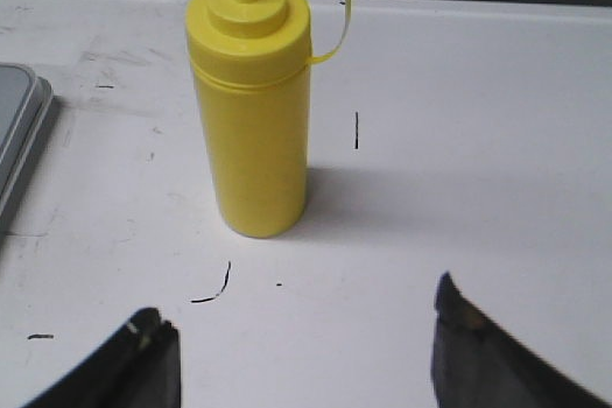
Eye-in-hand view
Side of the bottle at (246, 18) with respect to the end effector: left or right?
left
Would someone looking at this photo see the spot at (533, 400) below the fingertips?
yes
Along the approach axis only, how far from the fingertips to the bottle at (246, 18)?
around 6.7in
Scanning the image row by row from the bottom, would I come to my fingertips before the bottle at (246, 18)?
yes
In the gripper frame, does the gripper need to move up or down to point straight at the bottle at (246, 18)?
up
